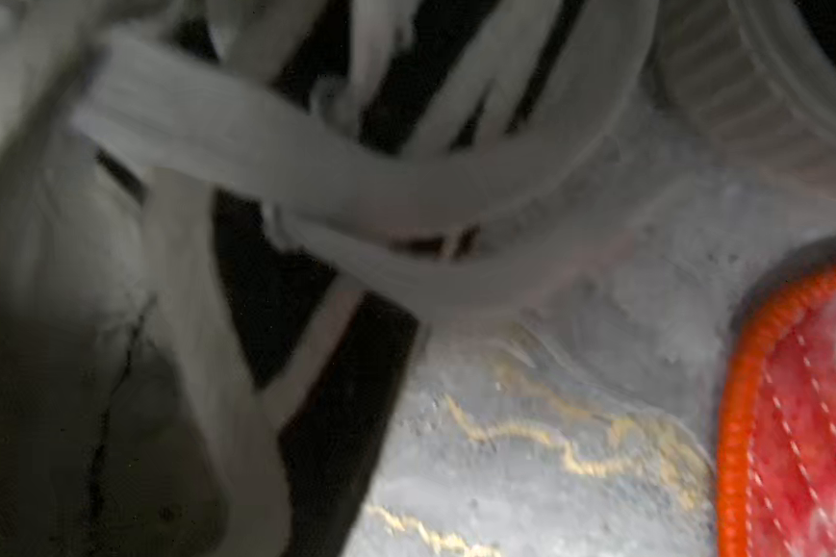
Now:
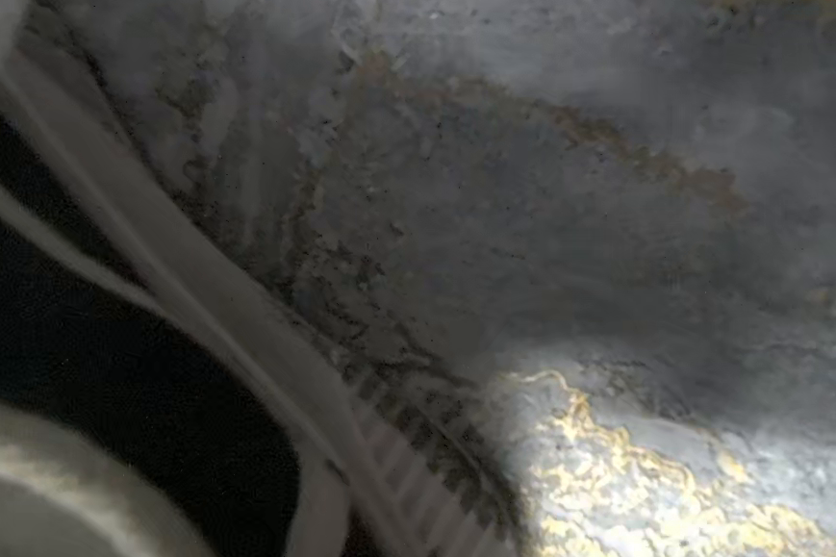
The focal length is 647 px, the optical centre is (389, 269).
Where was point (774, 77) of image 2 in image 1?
[515, 485]
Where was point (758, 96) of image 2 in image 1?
[507, 497]
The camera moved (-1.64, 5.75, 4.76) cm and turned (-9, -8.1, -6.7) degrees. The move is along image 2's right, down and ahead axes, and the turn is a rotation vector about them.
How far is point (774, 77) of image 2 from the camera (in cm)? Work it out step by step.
Match in image 1: (515, 485)
Lens distortion: small, but non-square pixels can throw off triangulation
Estimated depth ≈ 10.7 cm
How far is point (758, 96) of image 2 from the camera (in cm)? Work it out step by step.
Match in image 1: (507, 497)
Lens distortion: small, but non-square pixels can throw off triangulation
Estimated depth ≈ 10.8 cm
